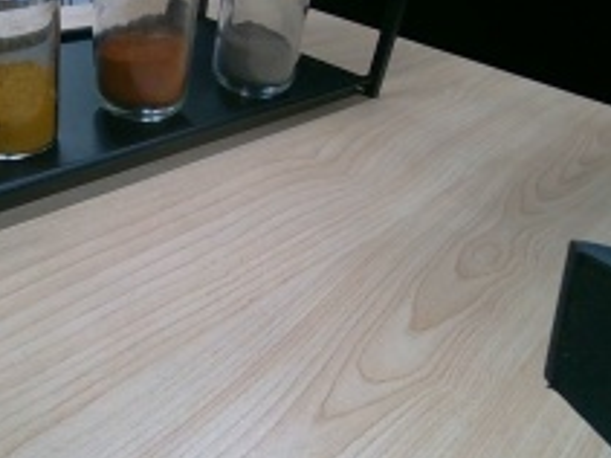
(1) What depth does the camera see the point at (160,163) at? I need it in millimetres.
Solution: around 355 millimeters
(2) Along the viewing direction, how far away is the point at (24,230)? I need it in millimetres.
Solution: around 269 millimeters
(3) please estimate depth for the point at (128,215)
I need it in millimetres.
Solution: around 300 millimeters
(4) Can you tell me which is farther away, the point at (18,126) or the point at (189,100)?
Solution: the point at (189,100)
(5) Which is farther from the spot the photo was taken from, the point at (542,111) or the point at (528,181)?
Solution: the point at (542,111)
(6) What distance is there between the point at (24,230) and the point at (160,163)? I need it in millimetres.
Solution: around 103 millimeters
